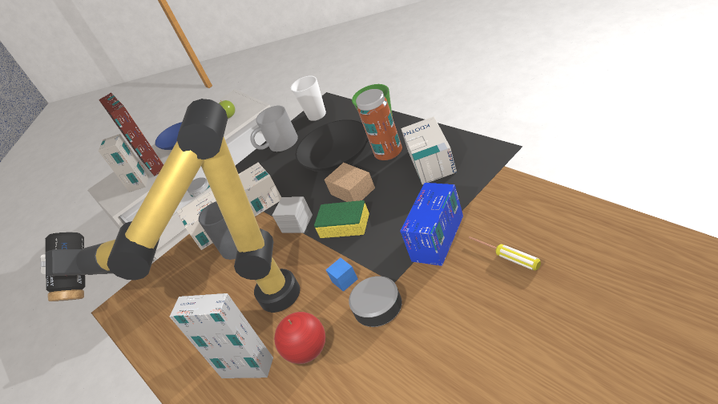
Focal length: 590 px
Of the cube @ (292, 215) and the spot at pixel (342, 145), the camera is closer to the cube @ (292, 215).
Straight-line distance, the box @ (432, 224) to the cube @ (292, 215): 31 cm.
The estimated depth of the box @ (432, 224) from the camera is 98 cm.
The distance separating the spot at pixel (191, 216) and the spot at pixel (319, 350) is roughly 47 cm.
Relative to the camera, the can @ (375, 301) sits at a depth of 96 cm.
From the camera's viewpoint, the farther of the spot at pixel (191, 216) and the spot at pixel (319, 350) is the spot at pixel (191, 216).
Relative to the camera, the spot at pixel (405, 195) sits at a depth of 118 cm.
